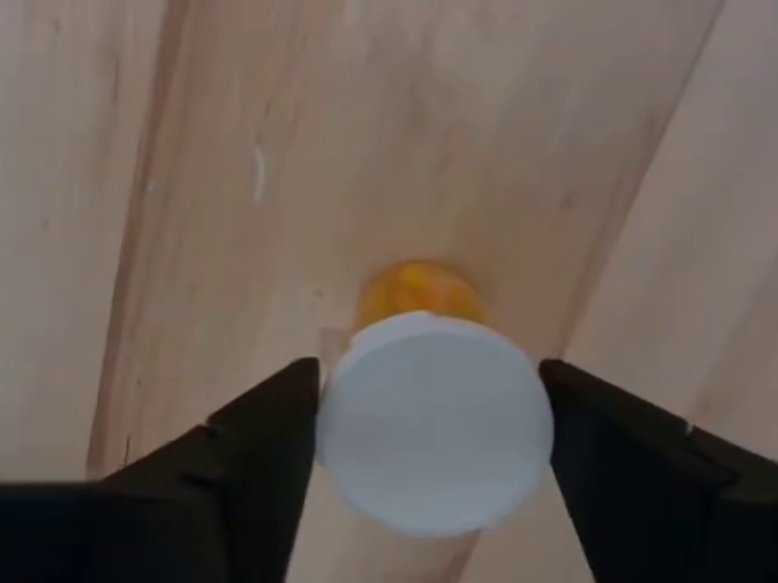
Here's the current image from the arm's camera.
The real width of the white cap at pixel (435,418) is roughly 4cm.
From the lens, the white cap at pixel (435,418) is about 9cm away.
